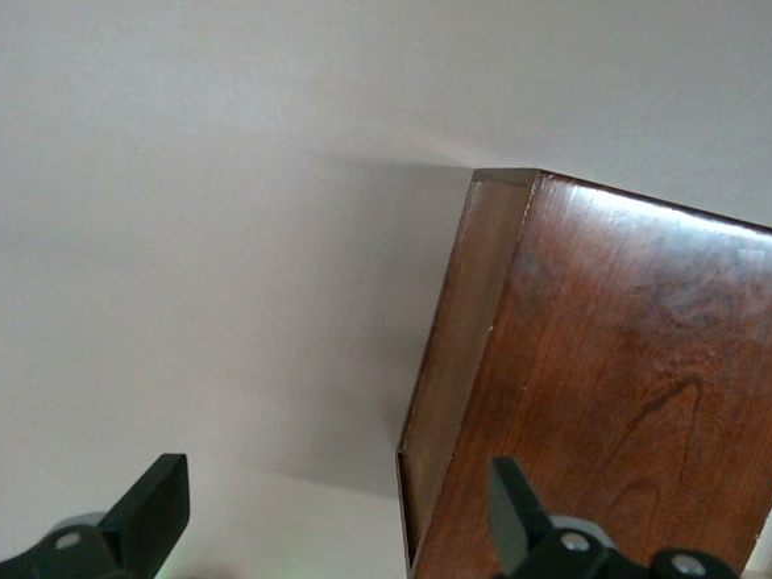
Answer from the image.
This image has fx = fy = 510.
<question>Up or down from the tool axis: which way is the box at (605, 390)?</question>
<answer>down</answer>
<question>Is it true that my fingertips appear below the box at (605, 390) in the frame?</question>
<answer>yes</answer>
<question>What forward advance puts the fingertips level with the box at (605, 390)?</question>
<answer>roughly 207 mm</answer>
